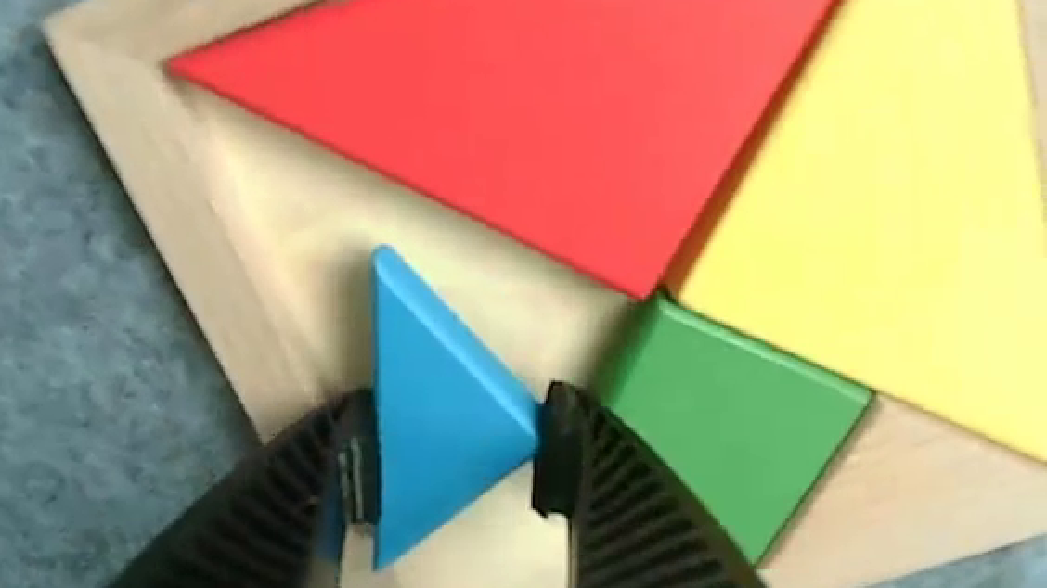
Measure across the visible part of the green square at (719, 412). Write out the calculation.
Real span ≈ 3.6 cm
Edge pixels: (621, 343), (815, 480)
Span in the image = sqrt((815 - 621)^2 + (480 - 343)^2) = 237 px
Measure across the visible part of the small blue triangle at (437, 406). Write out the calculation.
Real span ≈ 2.3 cm
Edge pixels: (374, 407), (537, 405)
Span in the image = sqrt((537 - 374)^2 + (407 - 405)^2) = 163 px
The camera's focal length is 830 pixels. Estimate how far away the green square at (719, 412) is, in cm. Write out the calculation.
Depth = focal length * real span / span in the image = 830 * 3.6 / 237 = 12.6 cm
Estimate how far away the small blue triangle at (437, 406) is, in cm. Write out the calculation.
Depth = focal length * real span / span in the image = 830 * 2.3 / 163 = 11.7 cm
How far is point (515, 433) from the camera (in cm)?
11.3
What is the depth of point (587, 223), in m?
0.109
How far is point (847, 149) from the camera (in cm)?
10.6
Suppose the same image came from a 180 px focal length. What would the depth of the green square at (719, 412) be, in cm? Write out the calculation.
Depth = focal length * real span / span in the image = 180 * 3.6 / 237 = 2.7 cm
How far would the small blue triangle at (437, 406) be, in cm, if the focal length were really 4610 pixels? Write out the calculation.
Depth = focal length * real span / span in the image = 4610 * 2.3 / 163 = 65.0 cm
